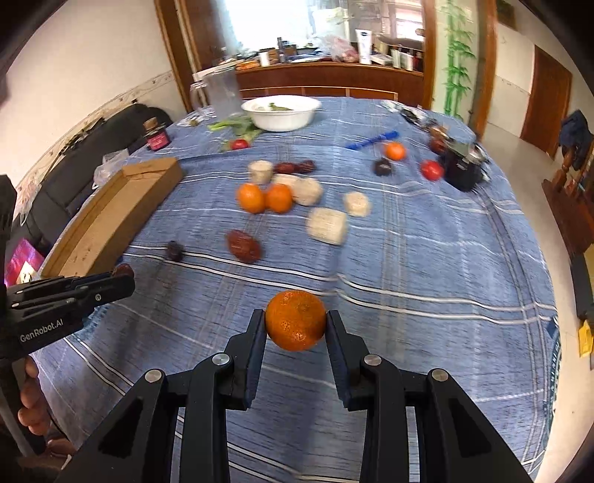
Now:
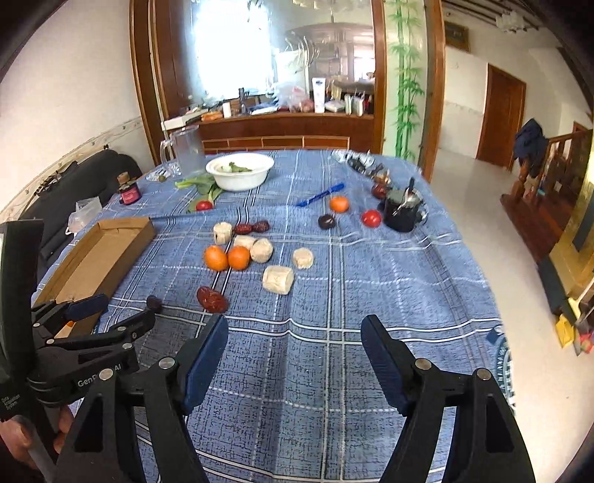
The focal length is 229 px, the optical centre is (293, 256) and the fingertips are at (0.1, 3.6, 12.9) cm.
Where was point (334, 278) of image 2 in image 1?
[392, 230]
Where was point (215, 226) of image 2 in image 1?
[252, 164]
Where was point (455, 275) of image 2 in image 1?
[519, 249]
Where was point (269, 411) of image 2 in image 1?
[305, 393]
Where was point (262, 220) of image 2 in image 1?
[307, 160]
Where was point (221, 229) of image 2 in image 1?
[258, 167]
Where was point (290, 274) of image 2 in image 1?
[341, 220]
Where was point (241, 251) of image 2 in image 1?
[282, 190]
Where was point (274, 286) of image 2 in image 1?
[320, 232]
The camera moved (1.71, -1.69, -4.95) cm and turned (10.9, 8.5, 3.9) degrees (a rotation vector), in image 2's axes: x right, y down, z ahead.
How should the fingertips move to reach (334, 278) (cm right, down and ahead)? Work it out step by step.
Match in image 1: (392, 230)
Lens distortion: too large to triangulate
Depth by eye ≈ 28.7 cm
Right of the camera ≈ 5.3 cm
Down from the camera ≈ 2.8 cm
From the fingertips = (right, down, depth) − fingertips = (5.3, 2.8, 28.7) − (0.1, 3.6, 12.9) = (5.2, -0.8, 15.8) cm
If I closed now, would that point be between the fingertips? no
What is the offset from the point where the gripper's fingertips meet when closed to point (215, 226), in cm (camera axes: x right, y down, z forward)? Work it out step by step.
Match in image 1: (252, 164)
Lens distortion: too large to triangulate
Depth by eye ≈ 35.0 cm
Right of the camera ≈ -12.5 cm
Down from the camera ≈ -4.8 cm
From the fingertips = (right, down, depth) − fingertips = (-12.5, -4.8, 35.0) − (0.1, 3.6, 12.9) = (-12.6, -8.4, 22.1) cm
If I closed now, would that point be between the fingertips? no
